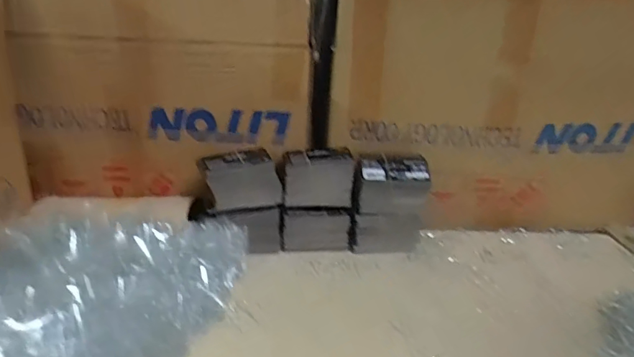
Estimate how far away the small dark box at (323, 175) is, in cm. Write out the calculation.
Opposite edges: (284, 178), (353, 178)
True span ≈ 10.5 cm
Span in the image = 353 − 284 = 69 px
Focal length ≈ 470 px
Depth = focal length × true span / span in the image = 470 × 10.5 / 69 = 71.5 cm
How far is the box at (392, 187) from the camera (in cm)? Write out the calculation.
Opposite edges: (355, 183), (431, 183)
True span ≈ 11.7 cm
Span in the image = 431 − 355 = 76 px
Depth = focal length × true span / span in the image = 470 × 11.7 / 76 = 72.4 cm
